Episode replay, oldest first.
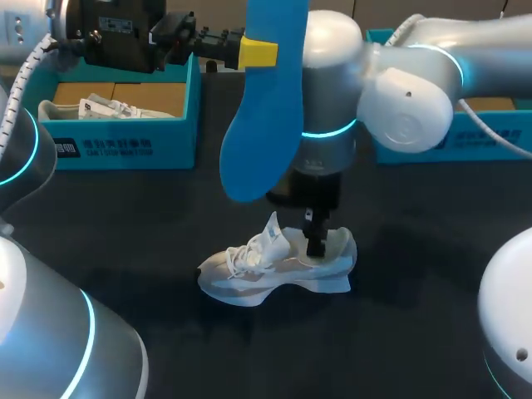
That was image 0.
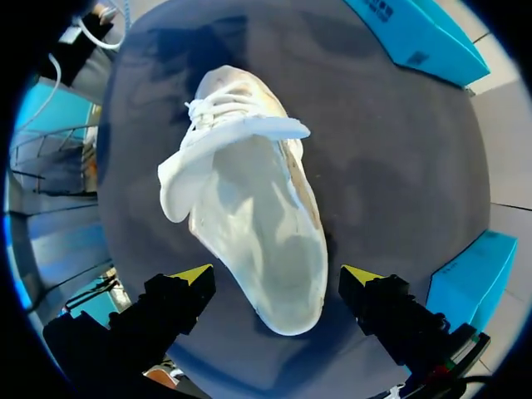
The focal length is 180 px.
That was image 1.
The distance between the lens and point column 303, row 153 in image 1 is 8 inches.
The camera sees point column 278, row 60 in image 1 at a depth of 8 inches.
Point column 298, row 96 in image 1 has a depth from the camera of 8 inches.
